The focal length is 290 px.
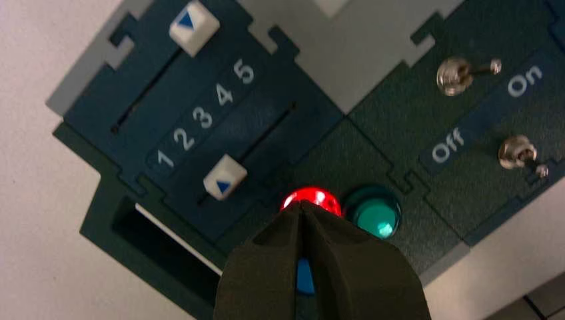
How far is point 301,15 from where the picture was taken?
0.130 m

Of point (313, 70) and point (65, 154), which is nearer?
point (313, 70)

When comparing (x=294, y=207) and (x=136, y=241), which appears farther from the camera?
(x=136, y=241)

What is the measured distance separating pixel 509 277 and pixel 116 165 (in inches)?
13.45

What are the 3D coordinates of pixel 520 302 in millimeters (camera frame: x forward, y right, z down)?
(279, 233, 137)

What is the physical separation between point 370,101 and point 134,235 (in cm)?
15.0

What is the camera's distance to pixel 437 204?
0.509 feet

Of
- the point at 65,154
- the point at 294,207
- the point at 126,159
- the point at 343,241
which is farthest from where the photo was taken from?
the point at 65,154

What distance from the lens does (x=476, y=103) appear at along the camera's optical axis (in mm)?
141

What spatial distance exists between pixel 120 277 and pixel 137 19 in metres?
0.236

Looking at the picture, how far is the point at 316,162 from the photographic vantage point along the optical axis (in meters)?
0.148

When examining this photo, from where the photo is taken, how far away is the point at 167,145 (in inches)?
5.69

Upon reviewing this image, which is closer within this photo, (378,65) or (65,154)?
(378,65)

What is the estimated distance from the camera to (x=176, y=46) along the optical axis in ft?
0.434

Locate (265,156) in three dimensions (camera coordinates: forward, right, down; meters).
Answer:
(0.147, -0.008, -0.003)

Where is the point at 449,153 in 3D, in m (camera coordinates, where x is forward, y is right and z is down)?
(0.148, 0.086, -0.004)

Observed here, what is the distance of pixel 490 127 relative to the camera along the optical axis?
0.473ft

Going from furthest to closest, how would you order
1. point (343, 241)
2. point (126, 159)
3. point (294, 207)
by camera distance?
point (126, 159) > point (294, 207) > point (343, 241)

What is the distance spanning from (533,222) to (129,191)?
0.322 m

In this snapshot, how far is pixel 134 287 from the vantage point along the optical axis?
271 mm

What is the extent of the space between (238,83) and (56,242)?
24.2 cm

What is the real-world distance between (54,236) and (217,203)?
20.0 centimetres

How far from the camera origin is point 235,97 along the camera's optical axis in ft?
0.455
